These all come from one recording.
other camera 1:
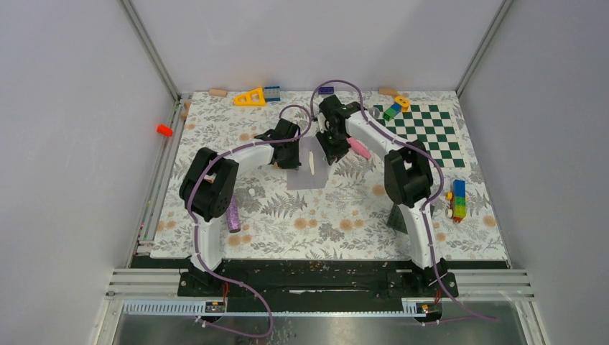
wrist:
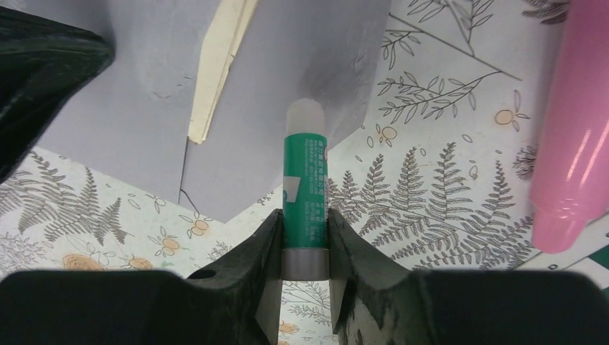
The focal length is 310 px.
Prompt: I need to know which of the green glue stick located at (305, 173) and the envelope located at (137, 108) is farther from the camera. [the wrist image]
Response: Out of the green glue stick located at (305, 173) and the envelope located at (137, 108), the one further from the camera is the envelope.

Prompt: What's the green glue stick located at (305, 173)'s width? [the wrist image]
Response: Measured across, the green glue stick located at (305, 173) comes to 18 mm.

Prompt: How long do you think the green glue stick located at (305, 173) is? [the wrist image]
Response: The object referred to as the green glue stick located at (305, 173) is roughly 77 mm long.

